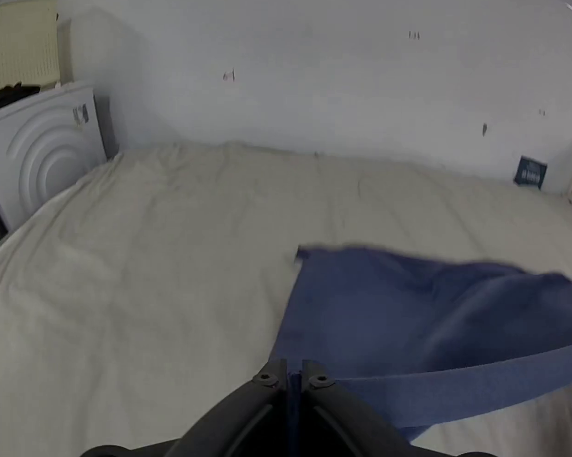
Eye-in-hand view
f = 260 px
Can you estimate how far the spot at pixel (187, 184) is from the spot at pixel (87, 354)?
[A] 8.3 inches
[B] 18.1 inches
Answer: [B]
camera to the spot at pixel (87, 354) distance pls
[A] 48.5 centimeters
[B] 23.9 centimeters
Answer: [B]
